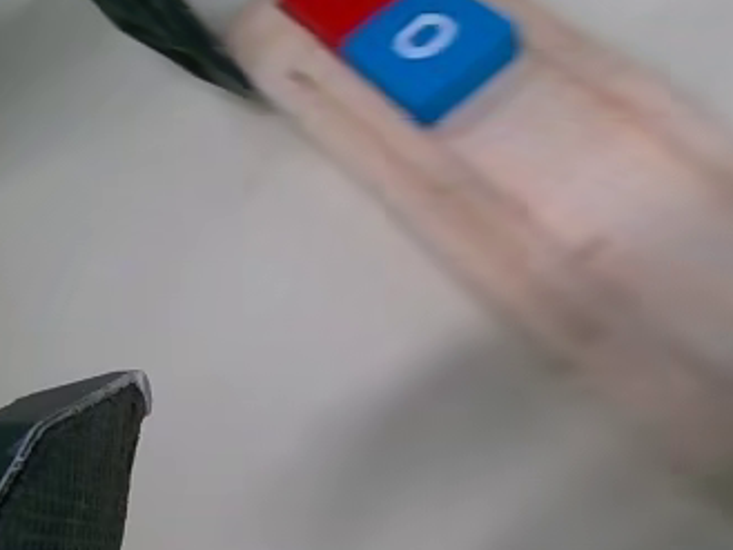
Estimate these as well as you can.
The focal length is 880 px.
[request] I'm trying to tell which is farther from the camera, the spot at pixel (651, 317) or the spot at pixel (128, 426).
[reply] the spot at pixel (651, 317)
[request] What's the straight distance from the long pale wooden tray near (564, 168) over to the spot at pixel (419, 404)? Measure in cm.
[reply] about 6.6 centimetres
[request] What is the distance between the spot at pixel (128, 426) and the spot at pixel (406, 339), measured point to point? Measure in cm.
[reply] about 10.1 centimetres
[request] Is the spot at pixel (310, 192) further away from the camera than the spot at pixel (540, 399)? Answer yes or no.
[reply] yes
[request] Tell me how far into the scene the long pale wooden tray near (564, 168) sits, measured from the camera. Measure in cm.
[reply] about 20.5 centimetres
